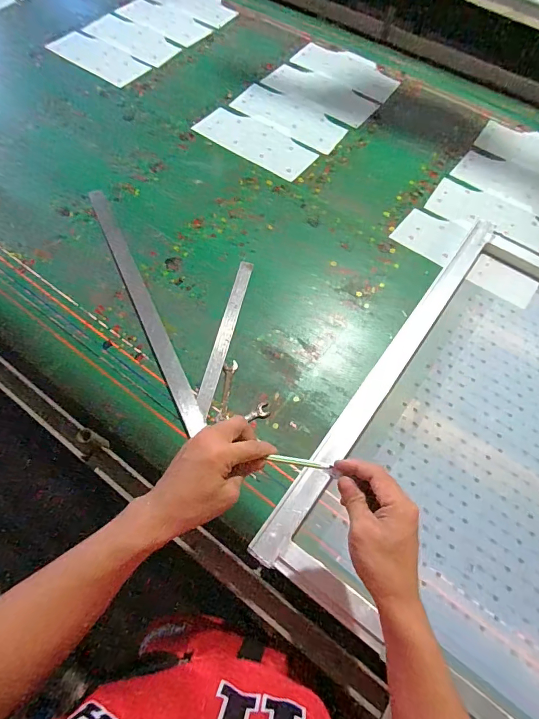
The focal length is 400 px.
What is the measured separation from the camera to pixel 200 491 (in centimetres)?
36.8

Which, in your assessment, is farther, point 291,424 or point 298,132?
point 298,132

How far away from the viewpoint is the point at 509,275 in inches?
29.95

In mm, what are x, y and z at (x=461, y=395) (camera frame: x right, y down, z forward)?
(318, 60, 658)

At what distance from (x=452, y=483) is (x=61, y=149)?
99.9cm

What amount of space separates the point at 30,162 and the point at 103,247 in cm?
28.6

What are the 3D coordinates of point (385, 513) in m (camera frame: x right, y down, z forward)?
(0.108, 0.143, 0.368)

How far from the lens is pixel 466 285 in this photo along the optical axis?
0.747 meters

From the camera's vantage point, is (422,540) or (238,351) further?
(238,351)

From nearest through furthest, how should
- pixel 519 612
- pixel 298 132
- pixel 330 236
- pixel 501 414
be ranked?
1. pixel 519 612
2. pixel 501 414
3. pixel 330 236
4. pixel 298 132

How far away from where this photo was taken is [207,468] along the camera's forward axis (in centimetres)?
36.8

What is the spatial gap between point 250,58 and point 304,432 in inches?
39.05

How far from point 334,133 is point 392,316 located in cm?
48.7

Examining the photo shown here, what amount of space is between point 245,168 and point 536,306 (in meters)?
0.641

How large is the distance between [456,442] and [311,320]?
1.018 ft

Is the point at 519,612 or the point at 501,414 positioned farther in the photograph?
the point at 501,414

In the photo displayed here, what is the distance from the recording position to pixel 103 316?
709 millimetres

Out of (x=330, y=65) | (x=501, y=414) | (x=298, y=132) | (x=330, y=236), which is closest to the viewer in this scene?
(x=501, y=414)

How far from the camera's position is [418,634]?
334mm

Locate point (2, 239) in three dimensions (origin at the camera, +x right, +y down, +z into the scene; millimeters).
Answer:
(-513, -231, 768)

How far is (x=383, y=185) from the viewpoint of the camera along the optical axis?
2.791ft

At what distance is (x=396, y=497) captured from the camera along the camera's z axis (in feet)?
1.232

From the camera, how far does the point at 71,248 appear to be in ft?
2.541
